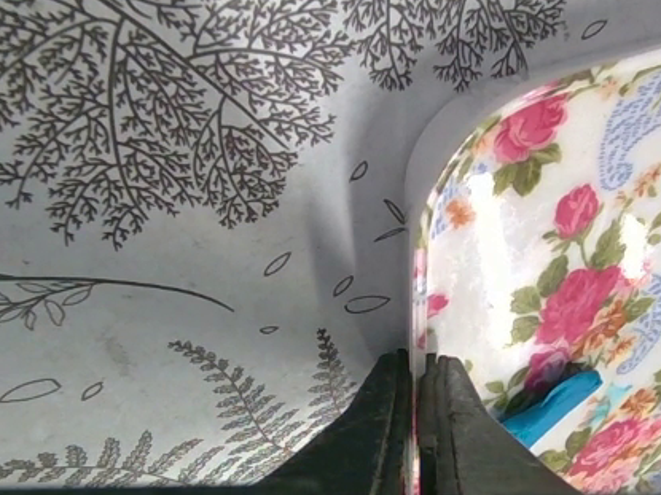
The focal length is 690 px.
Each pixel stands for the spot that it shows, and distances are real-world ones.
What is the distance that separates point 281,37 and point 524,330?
0.093 m

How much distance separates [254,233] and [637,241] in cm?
9.6

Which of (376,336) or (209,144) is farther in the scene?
(376,336)

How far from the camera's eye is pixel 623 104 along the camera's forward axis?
0.130 meters

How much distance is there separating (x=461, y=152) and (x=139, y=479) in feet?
0.289

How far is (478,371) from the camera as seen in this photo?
0.159 m

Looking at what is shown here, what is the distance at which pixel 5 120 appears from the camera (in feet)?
0.300

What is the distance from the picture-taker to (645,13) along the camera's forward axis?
124mm

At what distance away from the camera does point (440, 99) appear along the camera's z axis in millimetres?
115

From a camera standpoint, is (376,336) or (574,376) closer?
(376,336)

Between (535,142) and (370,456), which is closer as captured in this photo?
(370,456)

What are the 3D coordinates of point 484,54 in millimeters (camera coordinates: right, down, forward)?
(26, -32, 114)

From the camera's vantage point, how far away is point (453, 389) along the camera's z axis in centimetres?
11.2

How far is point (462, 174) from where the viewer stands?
123 mm

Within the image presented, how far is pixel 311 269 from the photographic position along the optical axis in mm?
125

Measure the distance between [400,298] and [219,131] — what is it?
54 mm

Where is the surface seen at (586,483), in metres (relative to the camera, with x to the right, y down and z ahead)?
(0.090, 0.083, 0.227)

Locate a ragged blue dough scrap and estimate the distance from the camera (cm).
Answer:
[553,406], 17.3 cm
